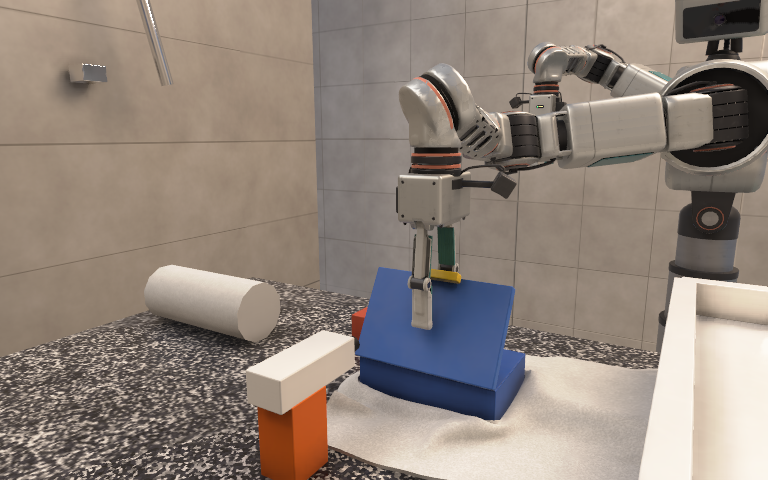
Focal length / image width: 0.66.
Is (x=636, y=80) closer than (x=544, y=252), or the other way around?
(x=636, y=80)

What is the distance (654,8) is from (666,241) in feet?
3.163

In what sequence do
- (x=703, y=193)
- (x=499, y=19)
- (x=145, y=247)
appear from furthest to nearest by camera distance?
(x=499, y=19) > (x=145, y=247) > (x=703, y=193)

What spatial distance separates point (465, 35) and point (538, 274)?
1225 mm

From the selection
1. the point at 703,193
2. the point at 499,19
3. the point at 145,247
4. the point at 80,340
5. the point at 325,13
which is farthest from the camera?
the point at 325,13

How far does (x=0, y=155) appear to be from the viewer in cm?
116.6

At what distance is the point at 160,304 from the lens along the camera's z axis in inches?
39.17

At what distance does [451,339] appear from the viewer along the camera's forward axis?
25.93 inches

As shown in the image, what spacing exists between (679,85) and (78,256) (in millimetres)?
1451

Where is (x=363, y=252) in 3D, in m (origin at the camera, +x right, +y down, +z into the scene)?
(-0.122, 0.074, 3.051)

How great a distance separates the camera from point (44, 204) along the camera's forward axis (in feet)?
4.120

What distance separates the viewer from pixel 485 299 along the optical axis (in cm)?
65.6

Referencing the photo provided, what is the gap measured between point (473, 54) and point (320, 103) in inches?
38.18

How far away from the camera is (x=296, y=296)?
1.197m

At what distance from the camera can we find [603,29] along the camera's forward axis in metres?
2.196

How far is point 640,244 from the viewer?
7.435 feet

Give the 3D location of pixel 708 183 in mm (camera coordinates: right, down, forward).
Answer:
(655, -114, 1036)

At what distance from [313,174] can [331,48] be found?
3.737ft

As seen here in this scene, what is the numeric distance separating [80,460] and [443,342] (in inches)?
17.71

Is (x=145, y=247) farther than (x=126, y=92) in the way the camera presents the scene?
Yes

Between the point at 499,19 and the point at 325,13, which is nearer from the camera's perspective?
the point at 499,19

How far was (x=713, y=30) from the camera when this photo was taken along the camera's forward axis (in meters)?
1.074

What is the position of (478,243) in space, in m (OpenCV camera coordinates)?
(0.490, 0.018, 2.662)
